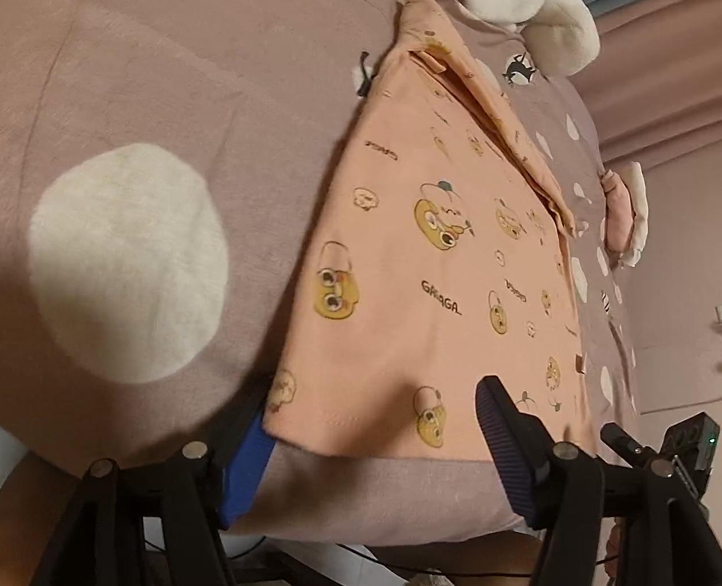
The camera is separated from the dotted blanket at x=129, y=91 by nine centimetres.
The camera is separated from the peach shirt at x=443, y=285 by seventeen centimetres.
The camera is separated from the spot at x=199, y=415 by nine centimetres.
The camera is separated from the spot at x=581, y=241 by fifty-three centimetres.
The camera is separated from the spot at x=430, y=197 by nineteen centimetres.
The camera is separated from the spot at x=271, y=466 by ten centimetres.
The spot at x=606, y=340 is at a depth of fifty-one centimetres.
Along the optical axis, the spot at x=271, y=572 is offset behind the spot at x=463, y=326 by twenty-seven centimetres.
